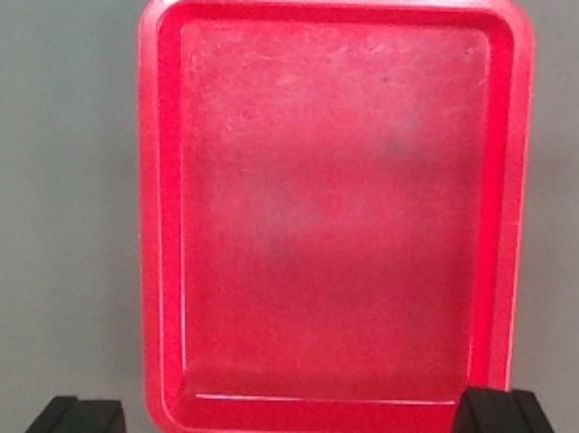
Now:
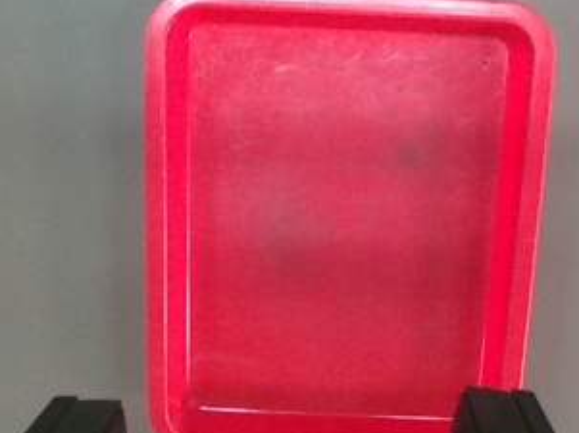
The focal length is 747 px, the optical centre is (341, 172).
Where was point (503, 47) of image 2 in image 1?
[483, 37]
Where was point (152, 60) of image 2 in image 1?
[145, 55]
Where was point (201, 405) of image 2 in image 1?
[197, 392]
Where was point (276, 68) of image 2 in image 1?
[264, 62]
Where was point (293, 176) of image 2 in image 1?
[283, 166]
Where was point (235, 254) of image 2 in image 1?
[228, 244]
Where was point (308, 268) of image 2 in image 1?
[300, 256]
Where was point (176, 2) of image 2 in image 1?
out of view
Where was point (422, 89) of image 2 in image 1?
[407, 80]
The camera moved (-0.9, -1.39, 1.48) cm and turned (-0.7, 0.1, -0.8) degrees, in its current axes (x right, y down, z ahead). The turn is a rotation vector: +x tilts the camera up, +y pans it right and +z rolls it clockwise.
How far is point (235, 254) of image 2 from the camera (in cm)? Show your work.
Match in image 1: (228, 244)
Lens distortion: small
With the camera's turn undone = (228, 244) rotated by (0.7, -0.1, 0.8) degrees = (226, 233)
Parallax in y = 233 - 254 = -21 px
Pixels from centre = 233 - 172 = 61 px
Depth = (focal length * move down - pixels from centre * move ahead) / parallax = (747 * (-1.39) - 61 * 1.48) / (-21) = (-1038.33 - 90.28) / (-21) = -1128.61 / (-21) = 53.7 cm
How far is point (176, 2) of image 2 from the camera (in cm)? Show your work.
Match in image 1: out of view, so can't triangulate
Estimated depth ≈ 47.5 cm
